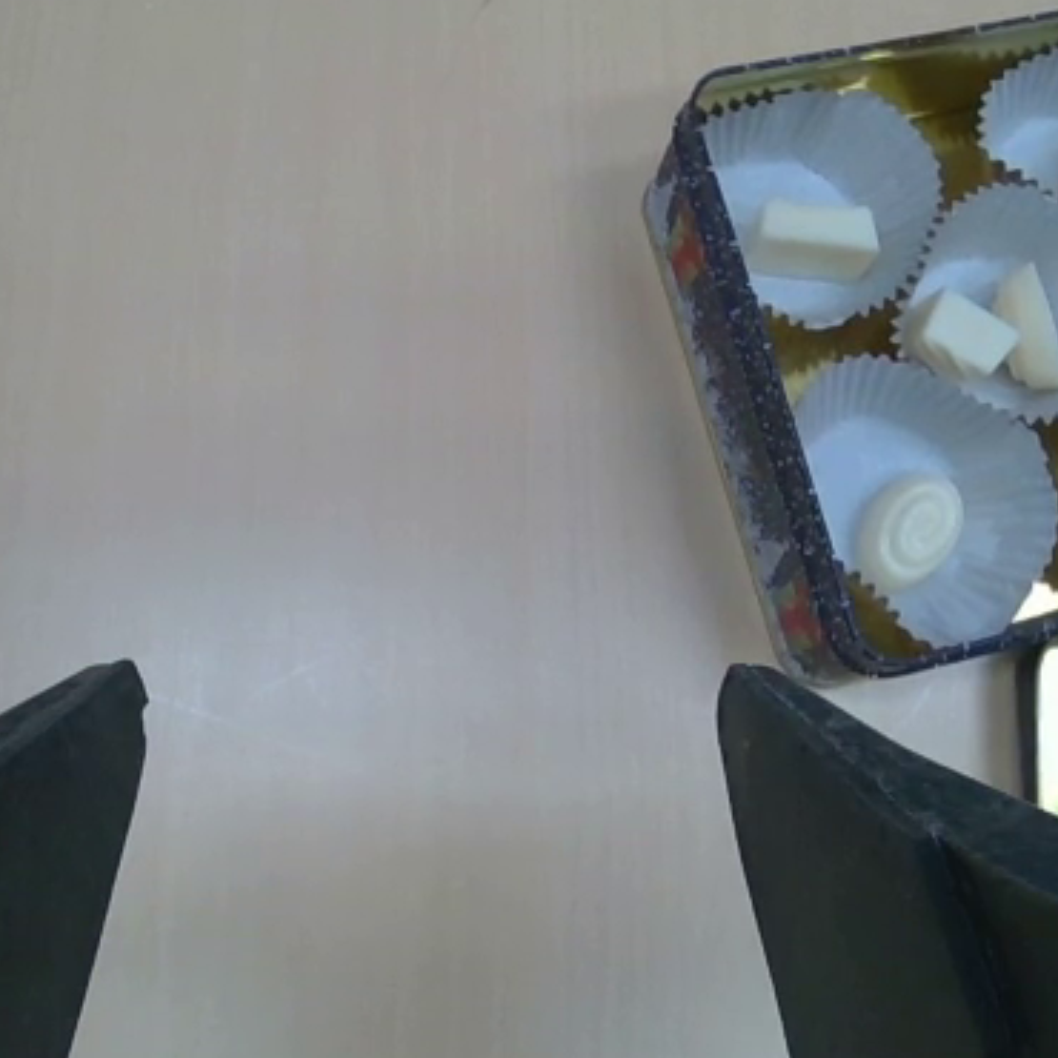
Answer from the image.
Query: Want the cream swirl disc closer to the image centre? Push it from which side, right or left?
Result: right
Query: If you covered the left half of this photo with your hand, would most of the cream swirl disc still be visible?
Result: yes
